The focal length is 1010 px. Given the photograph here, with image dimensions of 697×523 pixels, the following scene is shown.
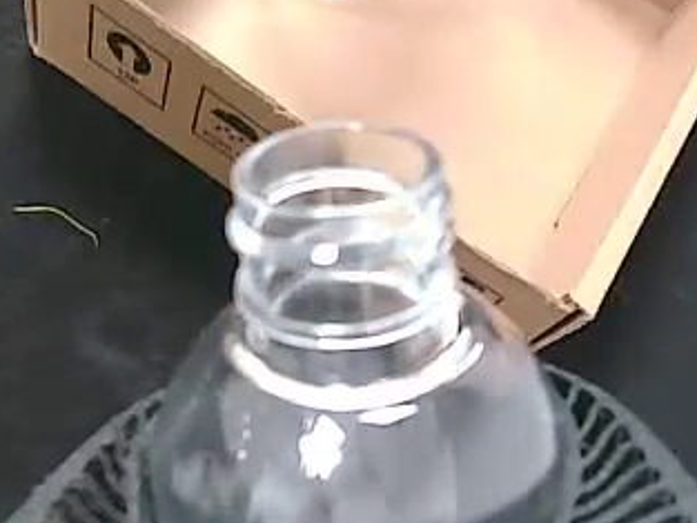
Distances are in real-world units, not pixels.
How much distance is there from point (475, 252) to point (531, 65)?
11.6 cm

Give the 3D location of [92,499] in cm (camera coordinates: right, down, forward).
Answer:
(-2.7, 2.5, 10.6)

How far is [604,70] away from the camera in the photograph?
0.331m

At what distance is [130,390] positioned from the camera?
247 mm

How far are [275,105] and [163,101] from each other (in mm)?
41

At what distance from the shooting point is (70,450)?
239 millimetres

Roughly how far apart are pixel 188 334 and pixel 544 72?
14.7 cm

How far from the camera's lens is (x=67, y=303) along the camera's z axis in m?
0.251

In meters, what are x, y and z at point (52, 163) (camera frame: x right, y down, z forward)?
(-0.077, -0.025, 0.265)

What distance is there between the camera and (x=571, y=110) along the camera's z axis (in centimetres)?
32.1

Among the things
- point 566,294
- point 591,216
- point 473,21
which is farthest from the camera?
point 473,21

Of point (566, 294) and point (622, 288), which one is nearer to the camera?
point (566, 294)

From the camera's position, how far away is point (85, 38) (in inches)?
10.06

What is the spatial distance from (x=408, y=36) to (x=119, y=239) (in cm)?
11.3

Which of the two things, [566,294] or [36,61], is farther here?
[36,61]

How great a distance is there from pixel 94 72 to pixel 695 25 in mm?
180

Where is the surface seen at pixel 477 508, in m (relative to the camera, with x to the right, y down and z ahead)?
(0.013, 0.024, 0.098)

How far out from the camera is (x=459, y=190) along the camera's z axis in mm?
297

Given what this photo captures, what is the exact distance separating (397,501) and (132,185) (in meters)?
0.188

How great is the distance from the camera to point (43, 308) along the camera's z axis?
0.819 ft

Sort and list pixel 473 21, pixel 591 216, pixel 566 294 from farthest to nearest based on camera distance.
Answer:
1. pixel 473 21
2. pixel 591 216
3. pixel 566 294

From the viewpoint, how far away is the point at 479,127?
1.010 ft

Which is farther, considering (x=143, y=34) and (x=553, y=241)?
(x=553, y=241)
